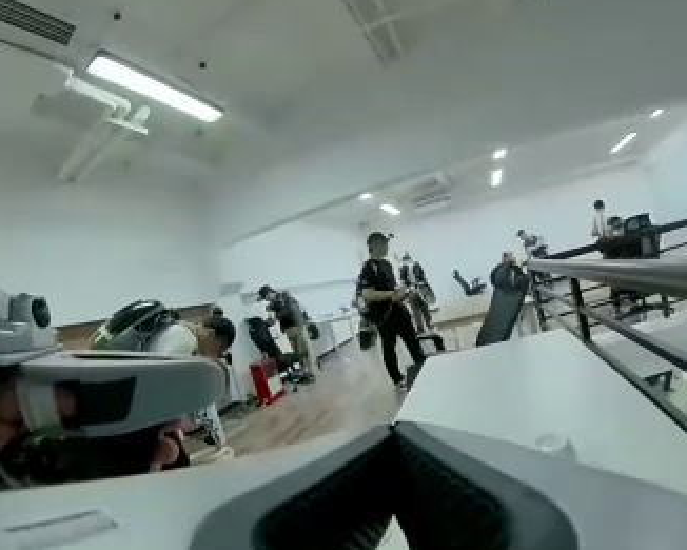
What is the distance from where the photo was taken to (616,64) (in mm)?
1659

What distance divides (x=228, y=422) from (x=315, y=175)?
2.479 m

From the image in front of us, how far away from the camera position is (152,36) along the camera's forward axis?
5.316 feet

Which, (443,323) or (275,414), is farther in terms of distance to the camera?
(275,414)

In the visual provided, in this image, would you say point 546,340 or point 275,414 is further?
point 275,414

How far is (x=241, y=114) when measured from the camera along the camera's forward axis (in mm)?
2666

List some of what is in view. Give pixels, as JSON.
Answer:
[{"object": "cup", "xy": [555, 449]}]

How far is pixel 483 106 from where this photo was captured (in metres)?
2.185

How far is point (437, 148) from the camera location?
2379 millimetres

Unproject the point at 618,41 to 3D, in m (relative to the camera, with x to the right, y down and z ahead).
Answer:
(2.101, -1.909, 1.585)

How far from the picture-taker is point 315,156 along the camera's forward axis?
2.802m

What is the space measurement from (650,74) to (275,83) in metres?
3.129

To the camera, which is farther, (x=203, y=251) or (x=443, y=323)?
(x=203, y=251)

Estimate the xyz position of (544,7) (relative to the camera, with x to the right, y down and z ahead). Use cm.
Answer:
(151.6, -218.2, 175.3)

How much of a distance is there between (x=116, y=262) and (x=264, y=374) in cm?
177.4

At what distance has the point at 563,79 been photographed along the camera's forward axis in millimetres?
1881

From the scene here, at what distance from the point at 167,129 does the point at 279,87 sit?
3.436 feet

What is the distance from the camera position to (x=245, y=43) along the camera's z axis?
6.352 feet
